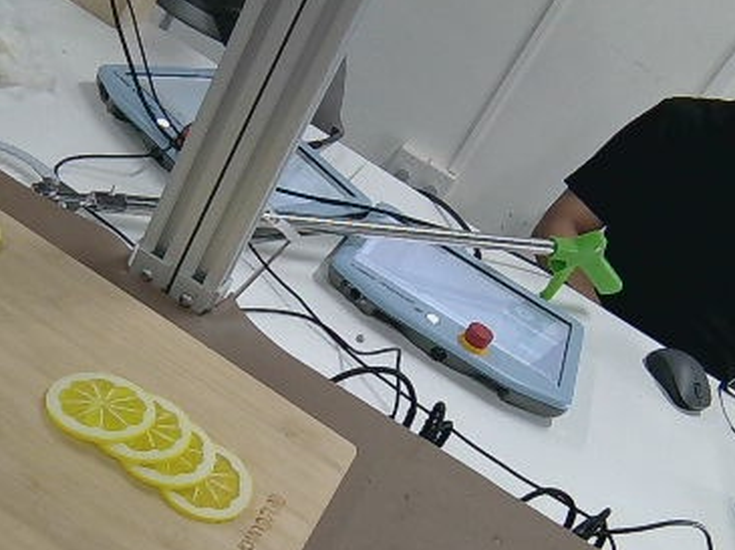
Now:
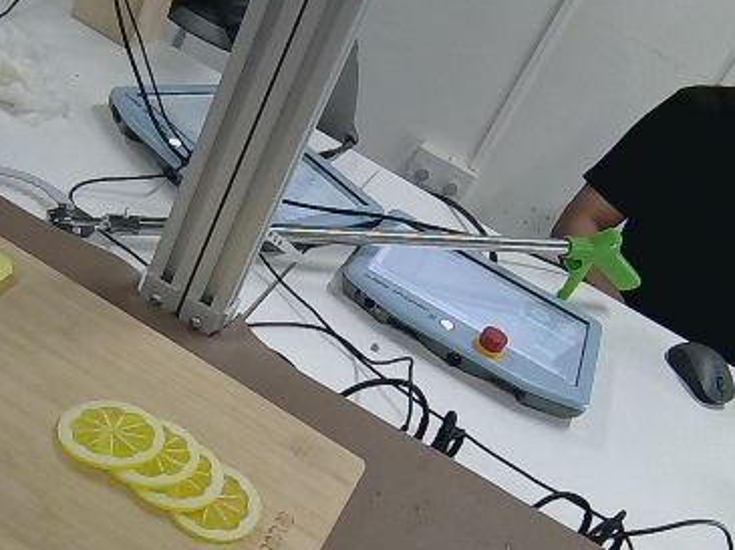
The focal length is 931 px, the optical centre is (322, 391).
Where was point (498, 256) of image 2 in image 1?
[482, 254]
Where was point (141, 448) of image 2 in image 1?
[132, 422]
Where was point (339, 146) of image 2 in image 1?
[326, 137]
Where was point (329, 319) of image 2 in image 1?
[314, 308]
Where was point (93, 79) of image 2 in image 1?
[81, 56]
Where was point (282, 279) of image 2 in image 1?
[269, 265]
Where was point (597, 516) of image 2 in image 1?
[580, 514]
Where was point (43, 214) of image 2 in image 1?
[29, 186]
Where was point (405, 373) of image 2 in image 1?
[393, 363]
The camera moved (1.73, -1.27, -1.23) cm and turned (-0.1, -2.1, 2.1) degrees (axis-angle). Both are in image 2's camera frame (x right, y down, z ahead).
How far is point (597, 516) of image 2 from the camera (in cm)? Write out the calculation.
Match in image 1: (580, 514)
Lens distortion: small
Corrected for the turn = (580, 514) rotated by (0.1, 2.1, -2.1) degrees = (621, 503)
Disparity in x = 621 - 597 = 24 px
Pixels from centre = 621 - 322 = 299 px
Depth = (focal length * move right - pixels from centre * move ahead) / disparity = (931 * 1.73 - 299 * (-1.23)) / 24 = (1610.63 - (-367.77)) / 24 = 1978.4 / 24 = 82.4 cm
